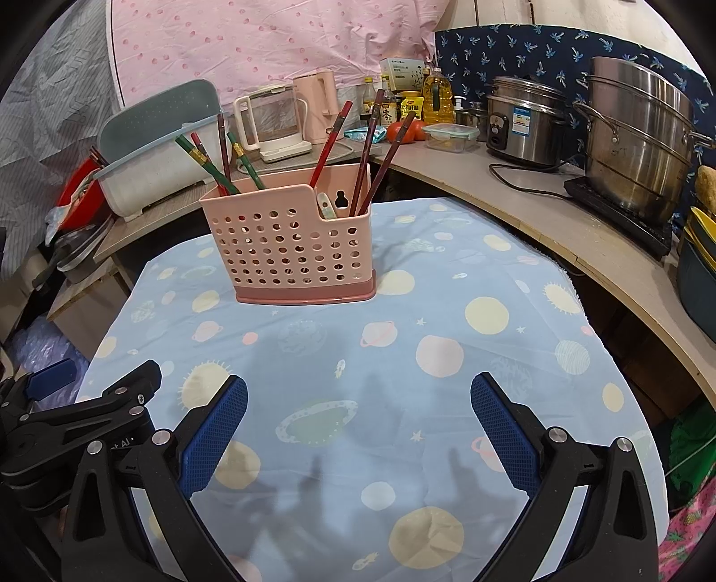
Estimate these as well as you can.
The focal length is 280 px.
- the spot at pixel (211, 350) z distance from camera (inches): 11.2
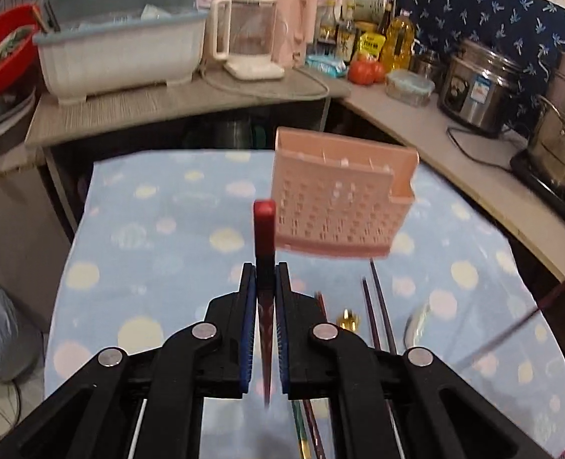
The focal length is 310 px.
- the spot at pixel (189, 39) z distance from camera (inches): 22.0
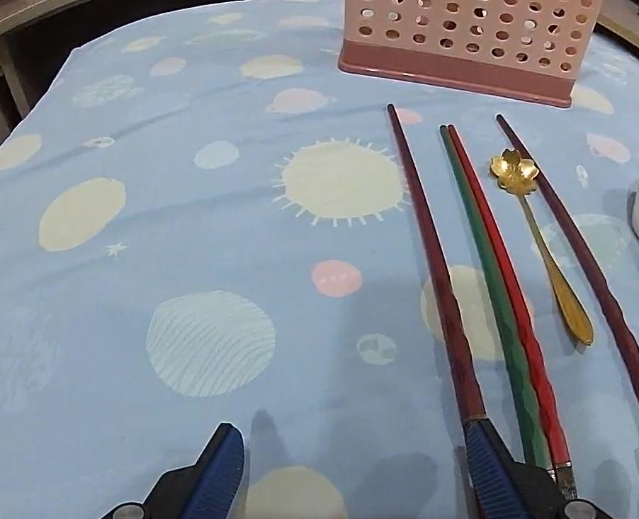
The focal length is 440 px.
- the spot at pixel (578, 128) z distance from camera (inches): 10.5
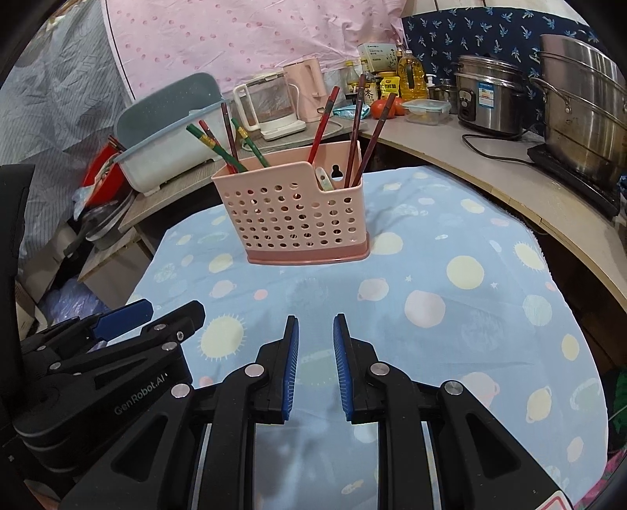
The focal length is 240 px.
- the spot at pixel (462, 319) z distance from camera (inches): 8.9
